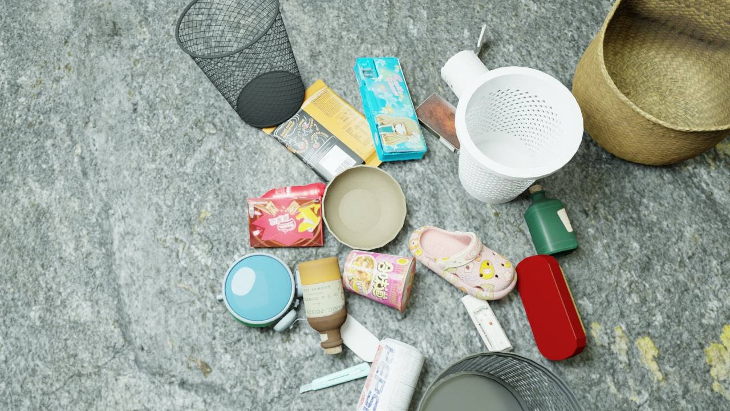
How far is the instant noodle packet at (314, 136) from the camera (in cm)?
101.9
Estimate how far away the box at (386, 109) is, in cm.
101.6
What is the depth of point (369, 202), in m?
0.921
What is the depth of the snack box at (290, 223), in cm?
94.8
